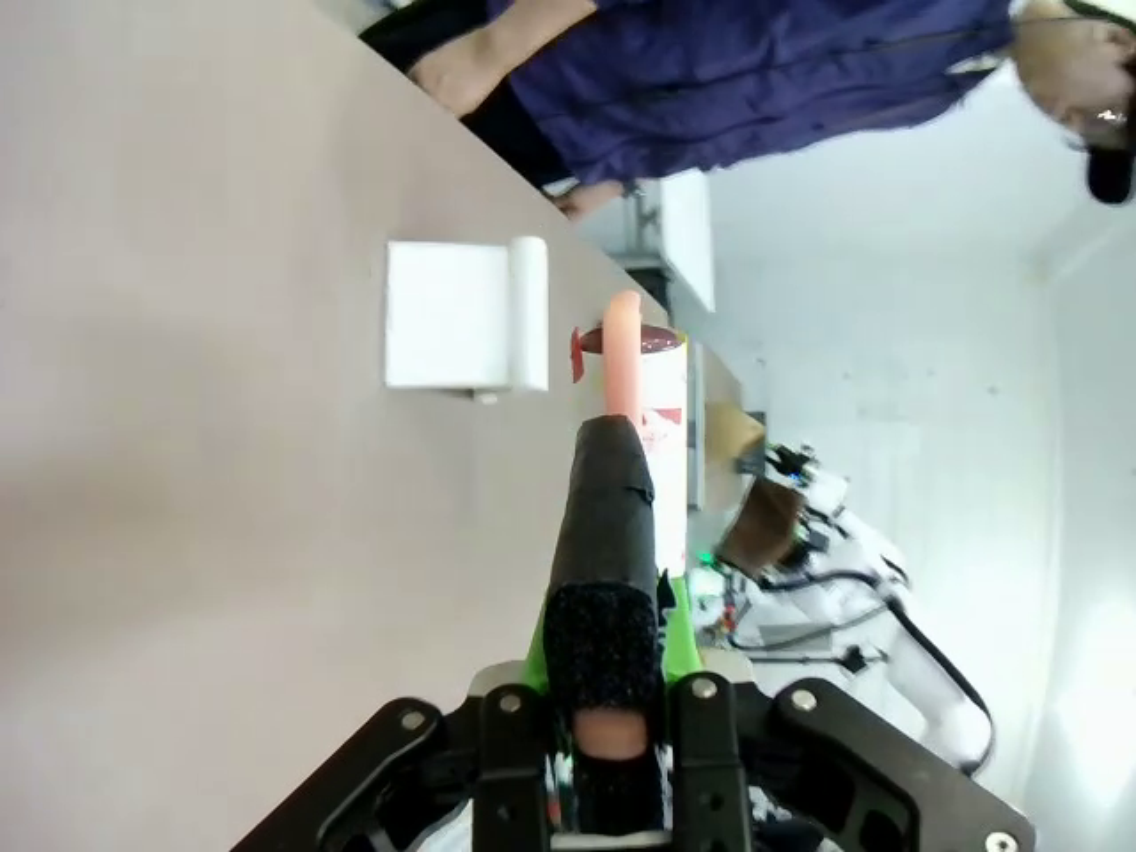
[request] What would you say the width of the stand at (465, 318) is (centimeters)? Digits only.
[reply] 11.4
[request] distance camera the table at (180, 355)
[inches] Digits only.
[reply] 10.5
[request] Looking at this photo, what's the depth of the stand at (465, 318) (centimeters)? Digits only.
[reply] 43.8
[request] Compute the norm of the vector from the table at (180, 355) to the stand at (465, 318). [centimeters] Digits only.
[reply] 21.1
